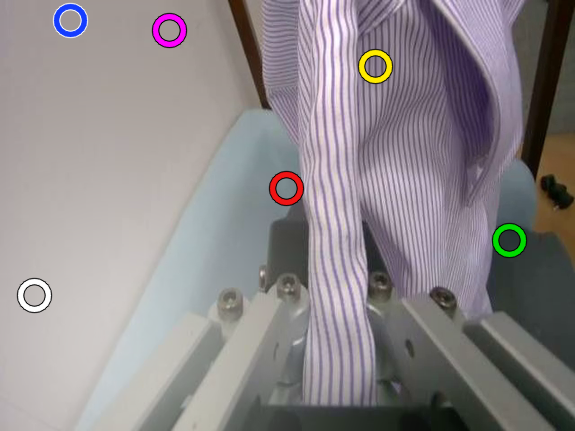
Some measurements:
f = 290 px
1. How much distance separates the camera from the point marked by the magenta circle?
~592 millimetres
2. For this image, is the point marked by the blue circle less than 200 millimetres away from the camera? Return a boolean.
false
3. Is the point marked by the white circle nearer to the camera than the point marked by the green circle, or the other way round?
the point marked by the white circle
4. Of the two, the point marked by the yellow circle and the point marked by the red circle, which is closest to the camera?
the point marked by the yellow circle
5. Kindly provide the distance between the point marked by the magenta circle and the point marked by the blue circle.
~203 millimetres
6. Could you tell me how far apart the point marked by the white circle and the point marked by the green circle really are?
~877 millimetres
